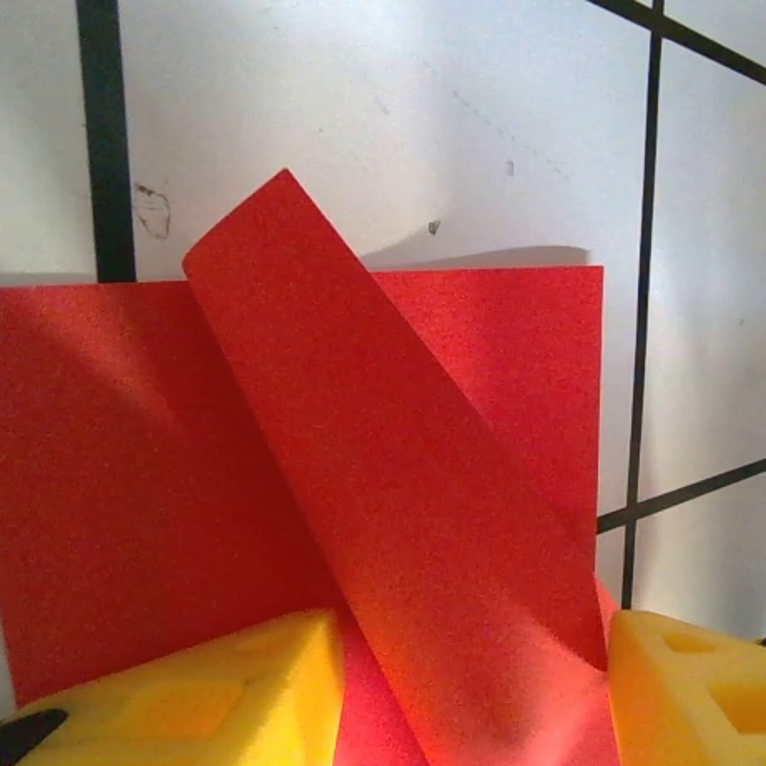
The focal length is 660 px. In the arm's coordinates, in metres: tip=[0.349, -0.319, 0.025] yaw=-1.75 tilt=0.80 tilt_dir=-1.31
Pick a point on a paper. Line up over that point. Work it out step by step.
Paper: pixel (384, 500)
Where the gripper would land: (472, 641)
Gap right in the picture ≈ -0.016 m
Gap up in the picture ≈ 0.025 m
Picture right, in the arm's axes = (cos(yaw), sin(yaw)) = (cos(-1.75), sin(-1.75)) = (-0.178, -0.984)
Picture up, in the arm's axes = (-sin(yaw), cos(yaw)) = (0.984, -0.178)
Move = gap right × picture right + gap up × picture up = -0.016 × (-0.178, -0.984) + 0.025 × (0.984, -0.178) = (0.027, 0.011) m
New position = tip + move = (0.349, -0.319) + (0.027, 0.011) = (0.376, -0.308) m
Distance to move = √(0.027² + 0.011²) = 0.029 m
Lined up already (within 0.02 m)? 0.029 ≥ 0.02, so no
